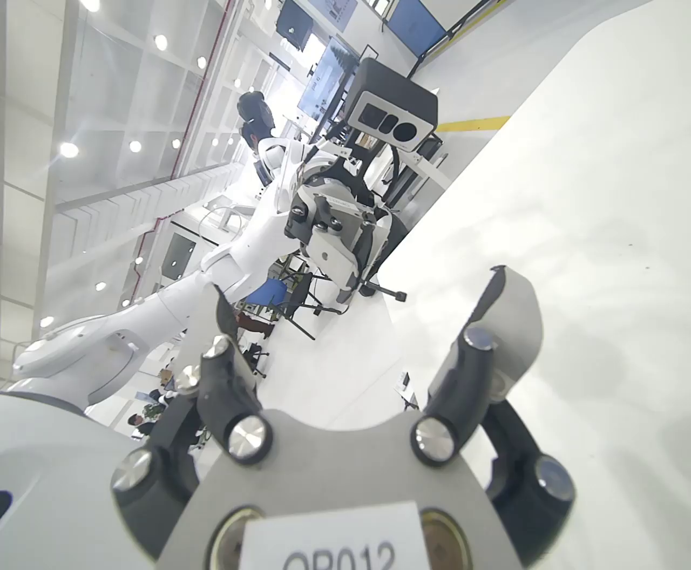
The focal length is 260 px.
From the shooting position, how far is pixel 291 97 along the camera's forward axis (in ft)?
16.258

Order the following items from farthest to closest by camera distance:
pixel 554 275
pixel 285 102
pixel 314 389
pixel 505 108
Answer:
pixel 285 102 → pixel 314 389 → pixel 505 108 → pixel 554 275

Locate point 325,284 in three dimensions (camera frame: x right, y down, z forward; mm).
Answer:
(-323, 160, 3300)

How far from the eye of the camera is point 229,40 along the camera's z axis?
4.189 m

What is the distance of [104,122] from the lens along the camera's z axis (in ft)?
10.641

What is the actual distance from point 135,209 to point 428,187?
4.883 m

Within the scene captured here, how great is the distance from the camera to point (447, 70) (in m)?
2.922

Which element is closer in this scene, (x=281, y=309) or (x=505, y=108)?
(x=505, y=108)

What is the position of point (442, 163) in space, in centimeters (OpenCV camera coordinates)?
(79.4, -92.8, 208.7)

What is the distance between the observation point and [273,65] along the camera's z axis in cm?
477.3

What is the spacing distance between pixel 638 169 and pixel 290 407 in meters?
3.117

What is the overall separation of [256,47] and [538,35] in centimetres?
502.6

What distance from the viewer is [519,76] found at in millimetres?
1686

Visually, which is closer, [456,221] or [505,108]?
[456,221]

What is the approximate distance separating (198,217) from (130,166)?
5.007 ft

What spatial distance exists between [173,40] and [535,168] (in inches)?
212.25

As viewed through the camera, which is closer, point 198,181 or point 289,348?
point 289,348

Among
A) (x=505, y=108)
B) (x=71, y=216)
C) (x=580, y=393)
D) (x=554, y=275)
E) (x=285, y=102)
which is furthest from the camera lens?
(x=285, y=102)

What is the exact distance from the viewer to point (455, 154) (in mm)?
1983

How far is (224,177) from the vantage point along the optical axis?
552.1 cm

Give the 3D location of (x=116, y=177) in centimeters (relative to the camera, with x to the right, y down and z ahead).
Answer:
(-377.0, -152.4, 384.6)

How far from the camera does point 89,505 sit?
0.784 ft

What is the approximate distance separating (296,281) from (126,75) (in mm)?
3639
